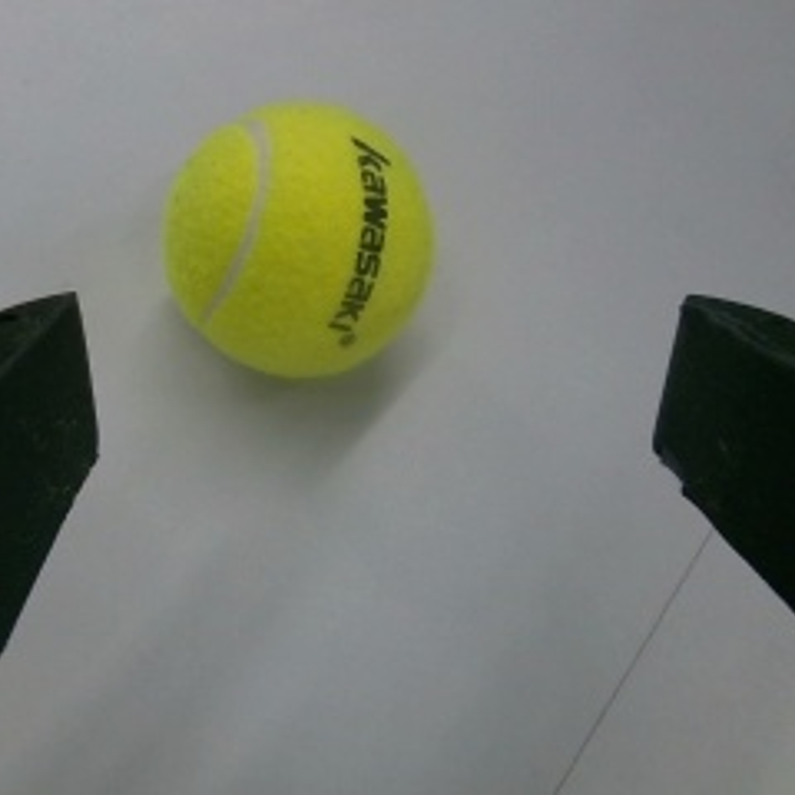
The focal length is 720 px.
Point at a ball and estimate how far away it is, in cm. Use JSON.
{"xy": [299, 236], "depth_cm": 14.9}
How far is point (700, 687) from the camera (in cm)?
17.8
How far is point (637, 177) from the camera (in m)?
0.27
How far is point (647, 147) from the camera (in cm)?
27.7
